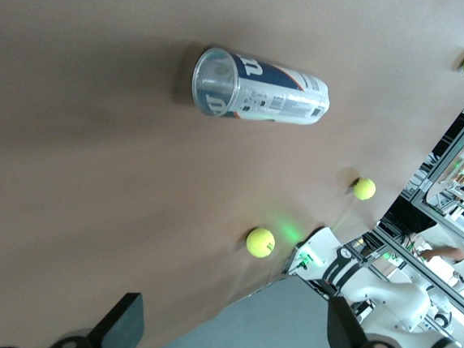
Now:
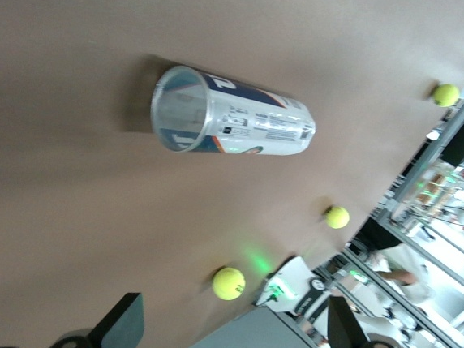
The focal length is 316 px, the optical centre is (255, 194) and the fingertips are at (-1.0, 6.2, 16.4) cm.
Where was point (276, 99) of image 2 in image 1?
[294, 78]
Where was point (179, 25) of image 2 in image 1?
[215, 14]
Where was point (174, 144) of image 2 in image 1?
[208, 110]
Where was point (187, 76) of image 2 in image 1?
[221, 56]
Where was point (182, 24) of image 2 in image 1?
[217, 13]
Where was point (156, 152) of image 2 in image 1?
[194, 116]
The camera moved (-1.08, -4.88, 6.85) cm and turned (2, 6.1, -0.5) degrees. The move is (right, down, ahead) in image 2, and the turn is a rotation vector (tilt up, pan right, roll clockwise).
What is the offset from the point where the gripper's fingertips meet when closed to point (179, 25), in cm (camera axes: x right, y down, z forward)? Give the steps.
Same point in image 1: (215, 14)
Lens distortion: too large to triangulate
Depth by eye ≈ 27.1 cm
Right of the camera = (x - centre x) * depth / focal length = (179 - 255) * 27.1 / 316 = -6.5 cm
Down from the camera = (y - centre y) * depth / focal length = (25 - 194) * 27.1 / 316 = -14.5 cm
From the fingertips = (right, down, depth) - fingertips = (-6.5, -14.5, 27.1) - (-1.0, 6.2, 16.4) = (-5.5, -20.7, 10.7) cm
Between the fingers? no
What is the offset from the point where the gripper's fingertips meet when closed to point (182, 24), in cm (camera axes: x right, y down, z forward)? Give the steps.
Same point in image 1: (217, 13)
Lens distortion: too large to triangulate
Depth by eye ≈ 27.3 cm
Right of the camera = (x - centre x) * depth / focal length = (182 - 255) * 27.3 / 316 = -6.3 cm
Down from the camera = (y - centre y) * depth / focal length = (24 - 194) * 27.3 / 316 = -14.7 cm
From the fingertips = (right, down, depth) - fingertips = (-6.3, -14.7, 27.3) - (-1.0, 6.2, 16.4) = (-5.3, -20.9, 10.9) cm
Between the fingers? no
